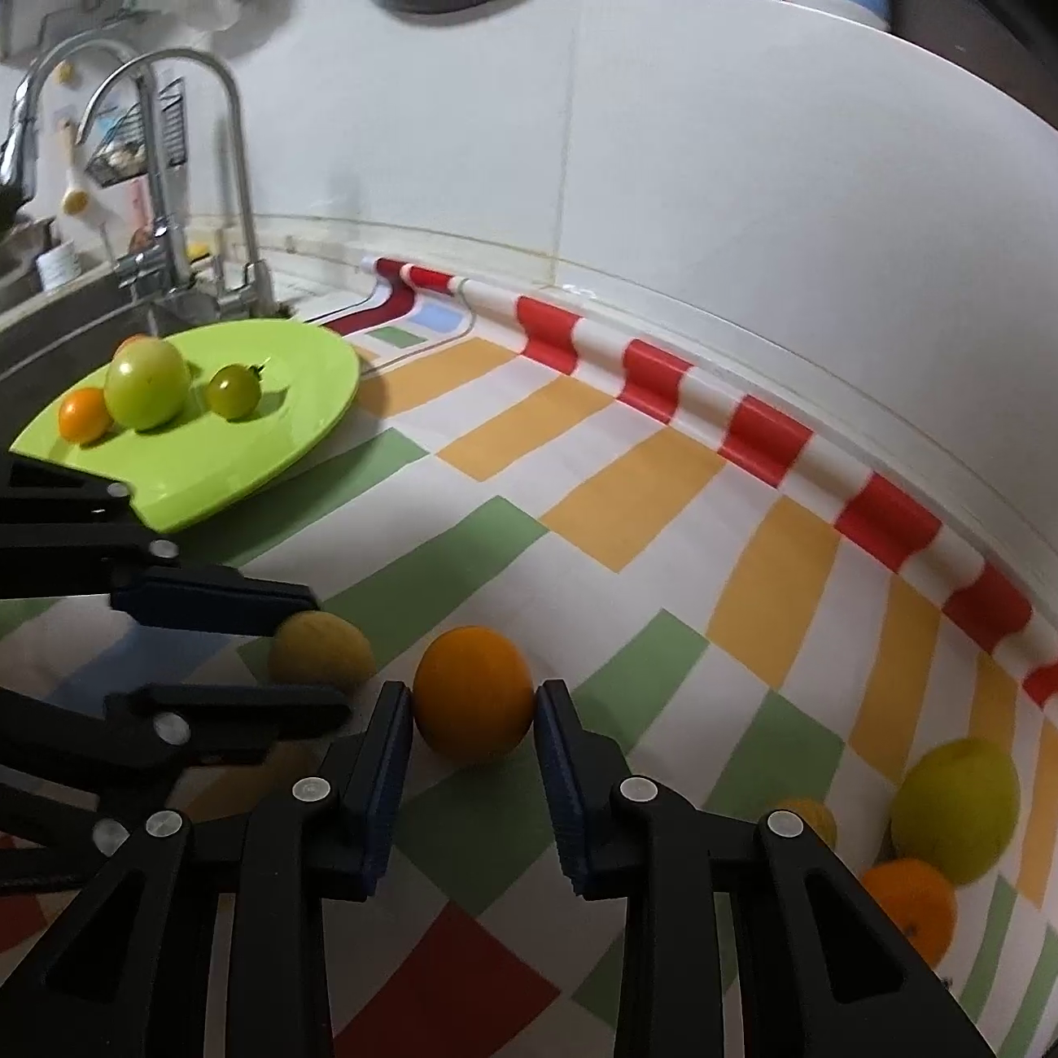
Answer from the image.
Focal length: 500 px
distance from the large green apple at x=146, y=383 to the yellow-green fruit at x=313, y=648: 7.1 inches
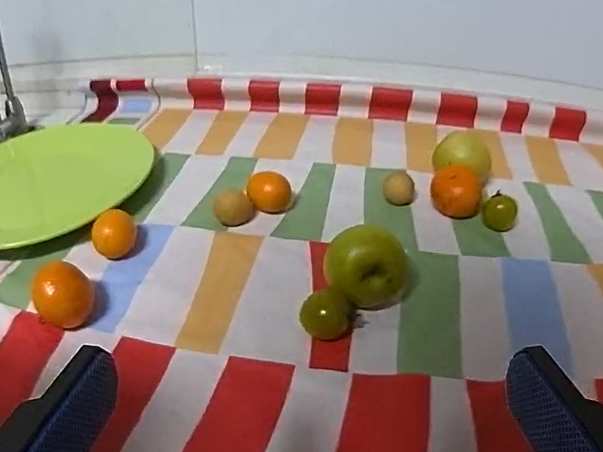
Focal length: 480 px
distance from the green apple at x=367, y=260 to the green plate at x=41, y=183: 12.4 inches
